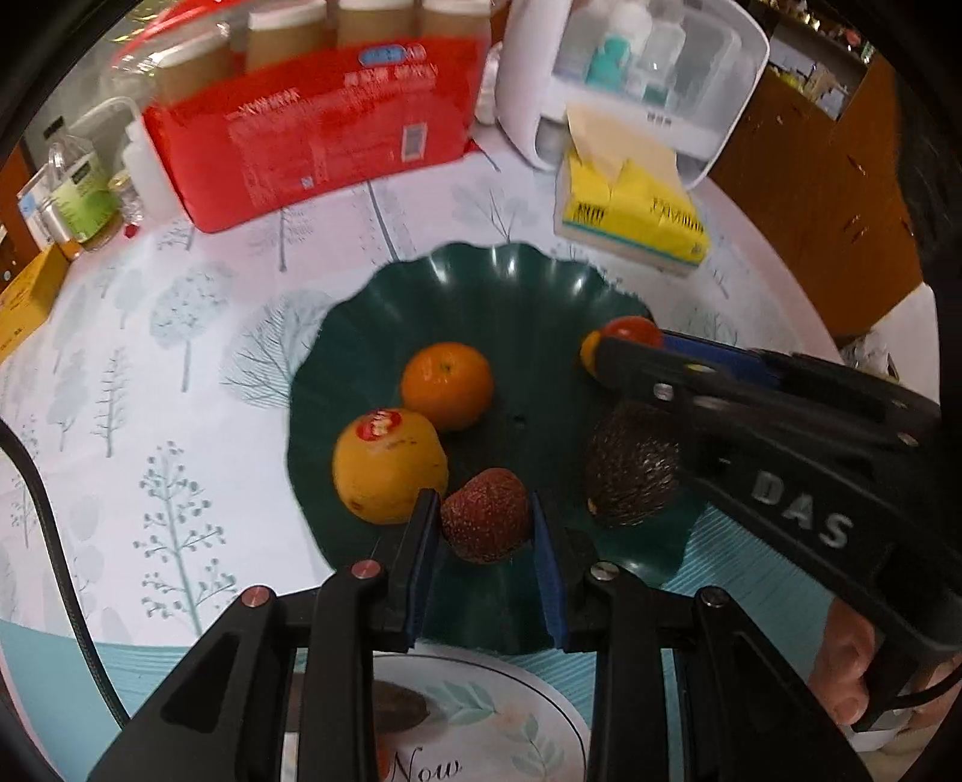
What width must the gripper clear to close on the brown oblong fruit at (486, 520)? Tell me briefly.
=> I'd say 1.1 in.
how far between the dark green wavy plate at (526, 308) and the white plate at (496, 723)
Tell me briefly.
=> About 9.9 in, straight-line.
